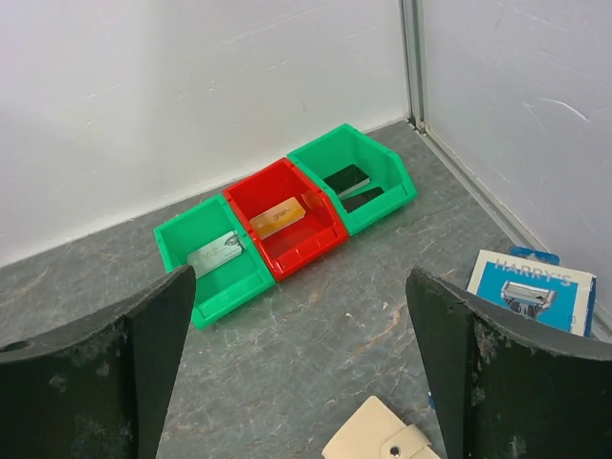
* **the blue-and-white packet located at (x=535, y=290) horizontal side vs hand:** right
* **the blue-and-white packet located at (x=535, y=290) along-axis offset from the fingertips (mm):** 119
